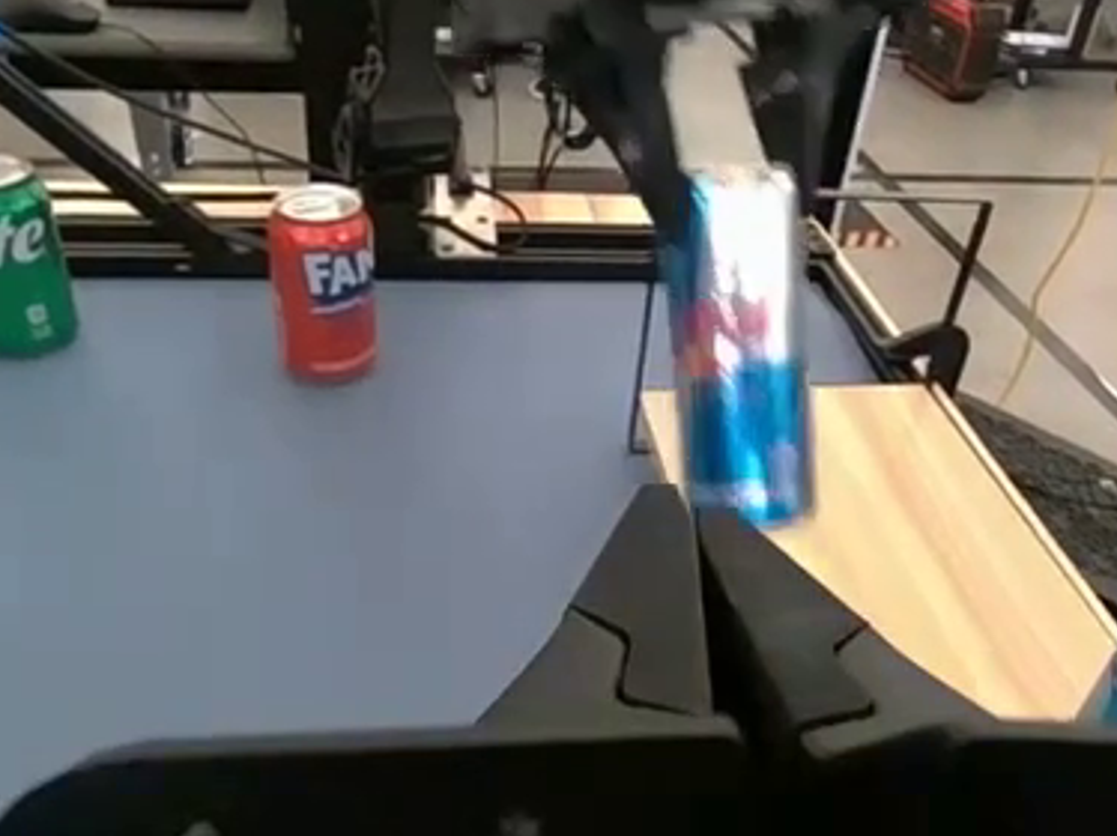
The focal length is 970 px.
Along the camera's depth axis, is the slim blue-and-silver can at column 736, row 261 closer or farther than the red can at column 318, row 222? Closer.
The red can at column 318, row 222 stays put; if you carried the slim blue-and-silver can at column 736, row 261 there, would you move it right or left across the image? Left.
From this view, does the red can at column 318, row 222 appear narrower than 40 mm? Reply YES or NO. NO.
